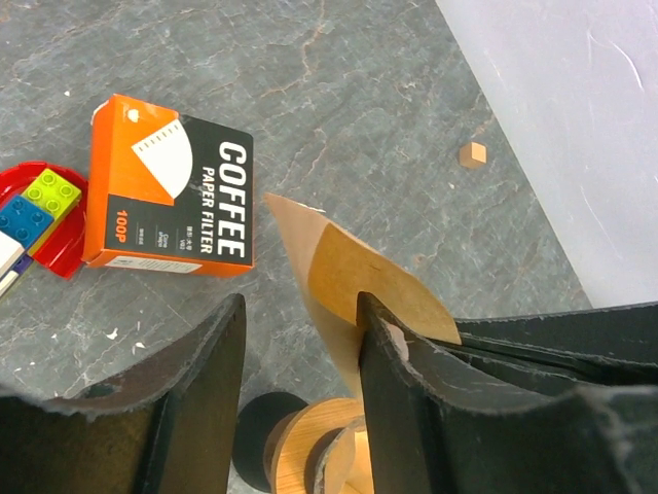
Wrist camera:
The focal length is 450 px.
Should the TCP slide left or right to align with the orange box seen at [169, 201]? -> Left
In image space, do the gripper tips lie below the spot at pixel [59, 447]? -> No
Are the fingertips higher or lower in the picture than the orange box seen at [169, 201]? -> Lower
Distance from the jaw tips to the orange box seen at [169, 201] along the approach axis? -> 18.4 centimeters
